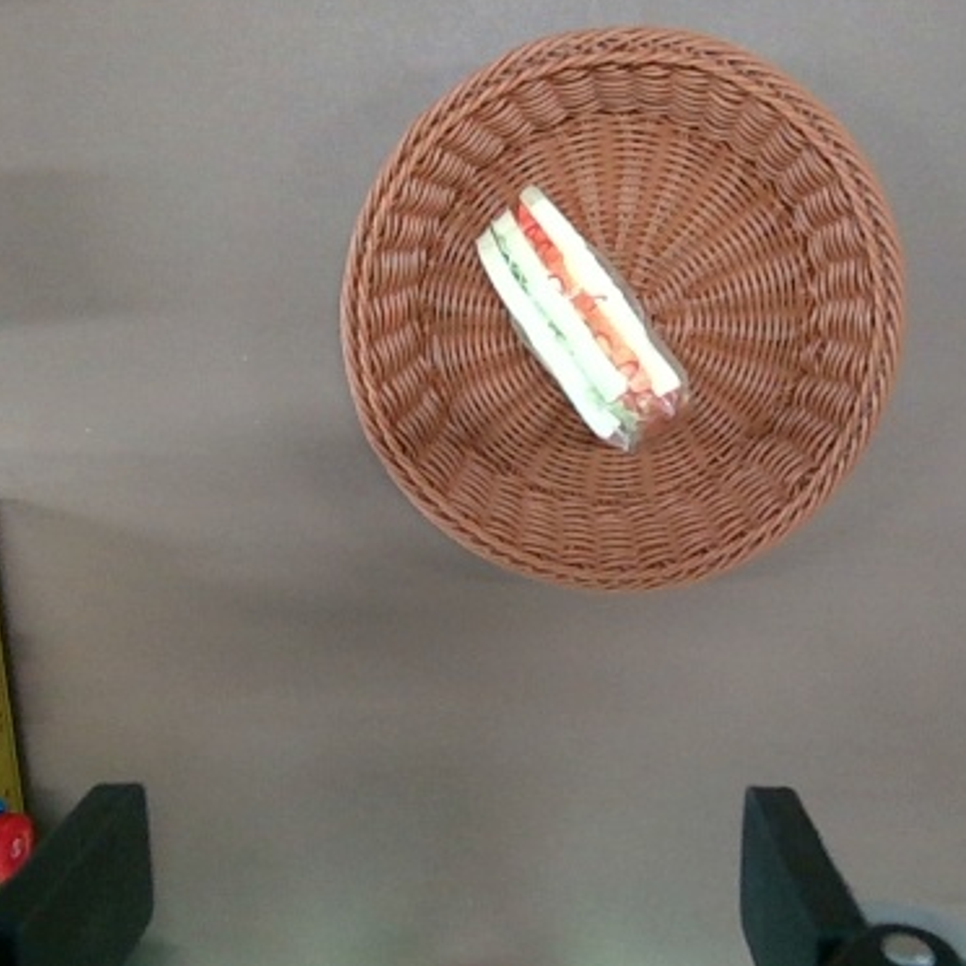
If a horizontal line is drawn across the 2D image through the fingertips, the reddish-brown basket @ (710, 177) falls above it.
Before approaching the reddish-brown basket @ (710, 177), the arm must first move 11 cm right and 15 cm up.
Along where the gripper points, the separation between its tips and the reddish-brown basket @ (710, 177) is 41 cm.
